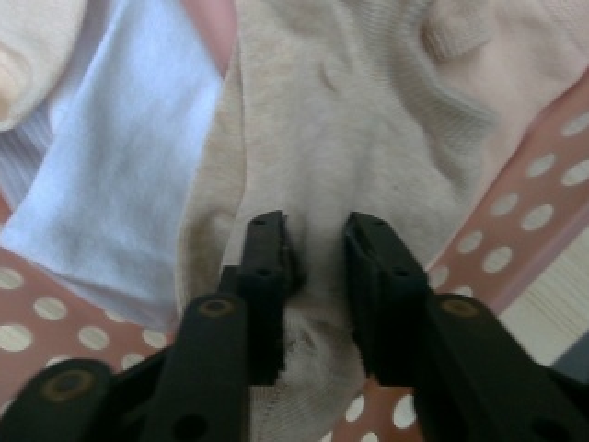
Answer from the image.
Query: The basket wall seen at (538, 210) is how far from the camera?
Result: roughly 11 cm
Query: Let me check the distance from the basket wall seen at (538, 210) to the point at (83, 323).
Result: roughly 13 cm
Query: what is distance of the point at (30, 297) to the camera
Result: roughly 11 cm
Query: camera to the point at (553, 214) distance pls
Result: roughly 11 cm
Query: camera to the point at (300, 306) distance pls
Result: roughly 10 cm
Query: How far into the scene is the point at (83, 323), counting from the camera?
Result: roughly 12 cm
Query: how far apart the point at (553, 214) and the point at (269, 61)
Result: roughly 9 cm
